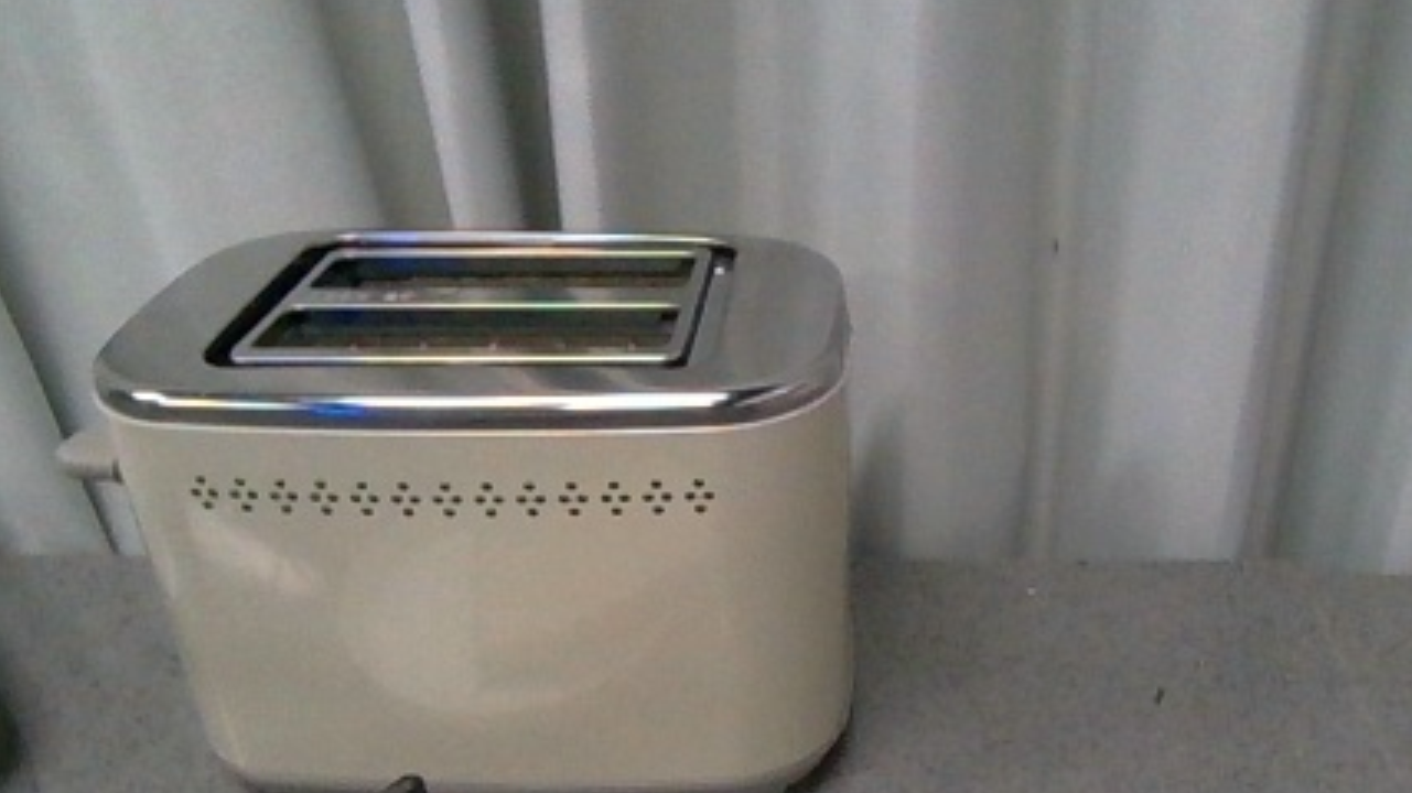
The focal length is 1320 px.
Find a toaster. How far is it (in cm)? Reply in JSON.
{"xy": [491, 500], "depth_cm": 41.7}
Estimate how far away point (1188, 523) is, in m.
0.653
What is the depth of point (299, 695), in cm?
46.3
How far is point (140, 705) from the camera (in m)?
0.561
